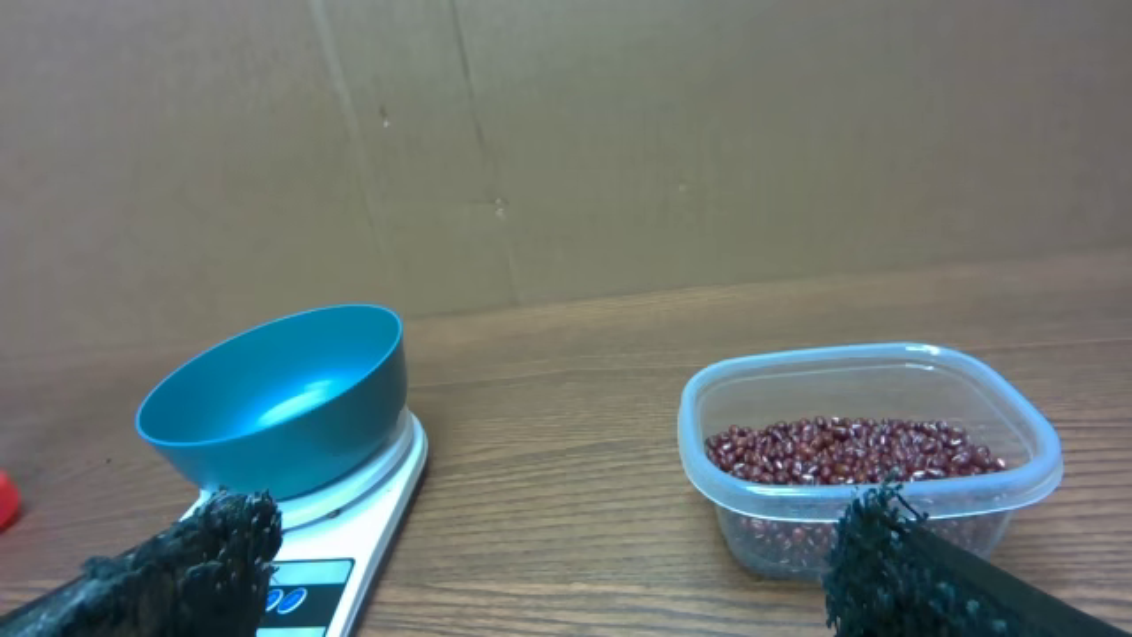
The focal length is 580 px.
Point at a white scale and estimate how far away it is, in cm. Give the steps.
Location: (344, 519)
Opposite edges: (285, 501), (388, 548)
Apparent span = sqrt((388 - 285)^2 + (548 - 501)^2) = 113 px
Actual span: about 6.9 cm
Distance from the camera = focal length * actual span / apparent span = 580 * 6.9 / 113 = 35.4 cm
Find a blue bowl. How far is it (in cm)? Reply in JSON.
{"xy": [253, 407], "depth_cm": 43.0}
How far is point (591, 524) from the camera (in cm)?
34.1
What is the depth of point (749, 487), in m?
0.25
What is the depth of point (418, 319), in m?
0.68
